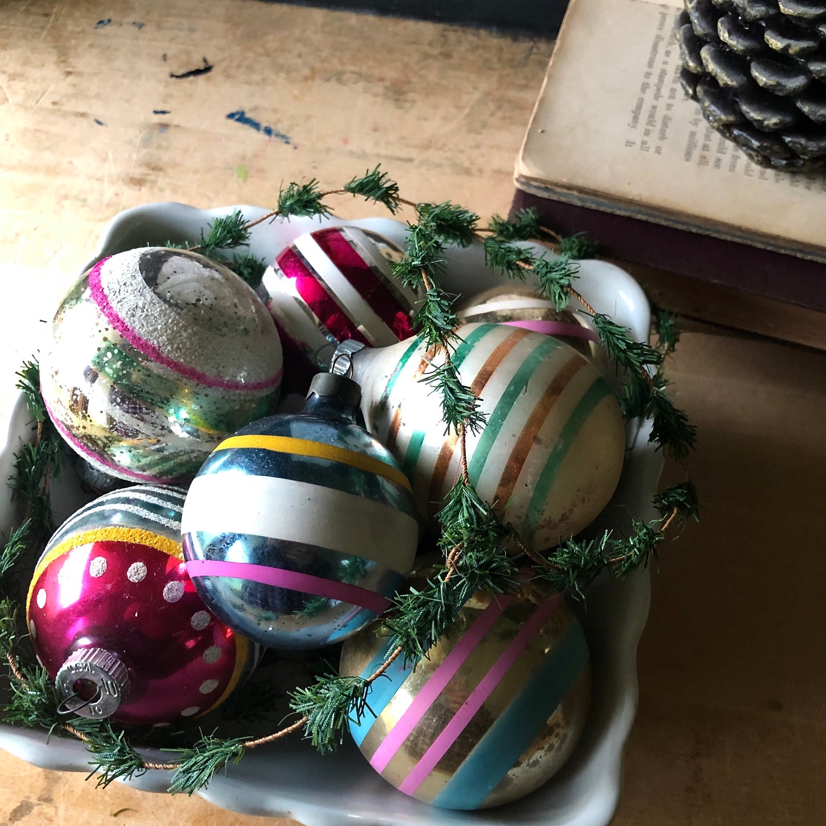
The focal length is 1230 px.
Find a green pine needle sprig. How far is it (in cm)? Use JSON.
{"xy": [330, 708], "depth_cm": 28.5}
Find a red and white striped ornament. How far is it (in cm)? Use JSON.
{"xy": [334, 297], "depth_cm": 34.9}
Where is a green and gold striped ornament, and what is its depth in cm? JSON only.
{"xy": [519, 435], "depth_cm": 30.6}
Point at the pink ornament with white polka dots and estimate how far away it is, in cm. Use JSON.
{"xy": [131, 615], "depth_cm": 30.3}
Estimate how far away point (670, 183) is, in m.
0.409
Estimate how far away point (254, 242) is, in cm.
38.8
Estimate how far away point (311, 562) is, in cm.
28.4
